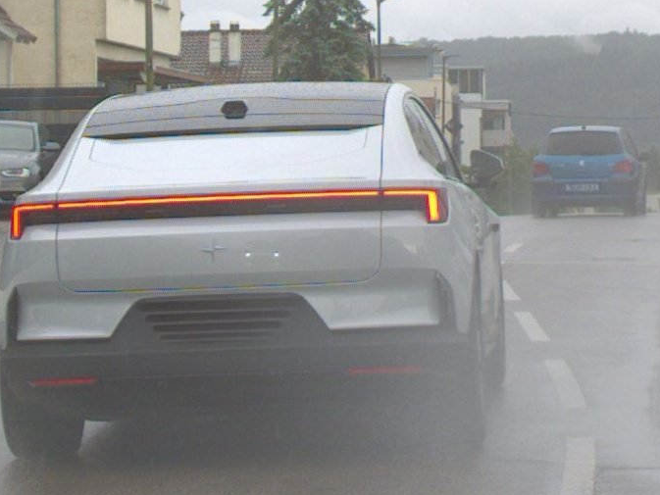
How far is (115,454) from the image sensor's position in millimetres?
12756

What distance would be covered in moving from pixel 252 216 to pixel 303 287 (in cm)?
33

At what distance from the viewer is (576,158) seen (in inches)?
2135

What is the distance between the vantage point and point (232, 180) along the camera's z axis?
1279 centimetres

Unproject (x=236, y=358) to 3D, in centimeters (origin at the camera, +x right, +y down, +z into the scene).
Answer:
(-35, 41, 1266)

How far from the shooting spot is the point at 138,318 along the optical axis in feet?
41.7

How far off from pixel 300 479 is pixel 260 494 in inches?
9.3

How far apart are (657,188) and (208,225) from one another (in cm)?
4177

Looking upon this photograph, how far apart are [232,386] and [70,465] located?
26.8 inches

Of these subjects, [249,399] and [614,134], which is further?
[614,134]

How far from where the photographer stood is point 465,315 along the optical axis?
1297 centimetres

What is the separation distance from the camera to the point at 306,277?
12.6 m

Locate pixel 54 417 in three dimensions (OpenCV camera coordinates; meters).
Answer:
(-1.04, 0.63, 12.68)

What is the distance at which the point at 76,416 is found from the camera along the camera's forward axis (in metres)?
12.6

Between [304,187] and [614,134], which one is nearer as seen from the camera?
[304,187]

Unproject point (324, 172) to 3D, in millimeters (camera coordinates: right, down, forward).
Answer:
(-23, -291, 12989)

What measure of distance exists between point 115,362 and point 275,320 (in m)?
0.62

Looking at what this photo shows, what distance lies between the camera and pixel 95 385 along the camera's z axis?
41.7 feet

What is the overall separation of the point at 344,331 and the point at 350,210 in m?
0.46

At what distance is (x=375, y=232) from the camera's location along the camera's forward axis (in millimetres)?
12669
